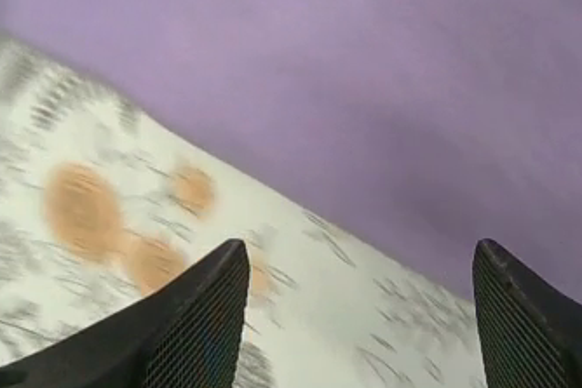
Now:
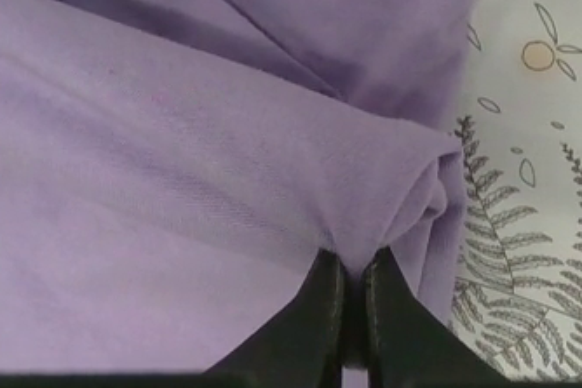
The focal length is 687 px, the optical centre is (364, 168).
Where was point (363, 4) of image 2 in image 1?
out of view
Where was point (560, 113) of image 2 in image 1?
out of view
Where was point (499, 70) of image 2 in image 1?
out of view
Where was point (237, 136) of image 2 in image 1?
out of view
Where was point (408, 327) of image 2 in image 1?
on the gripper
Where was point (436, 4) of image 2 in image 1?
out of view
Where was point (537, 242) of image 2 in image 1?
out of view
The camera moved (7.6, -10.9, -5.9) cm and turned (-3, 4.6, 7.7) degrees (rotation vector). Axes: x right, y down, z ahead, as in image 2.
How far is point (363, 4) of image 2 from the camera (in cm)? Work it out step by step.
Same point in image 1: out of view, so can't triangulate
Depth by eye ≈ 18.3 cm
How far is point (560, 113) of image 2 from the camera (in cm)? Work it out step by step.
Same point in image 1: out of view, so can't triangulate
Depth by eye ≈ 18.7 cm
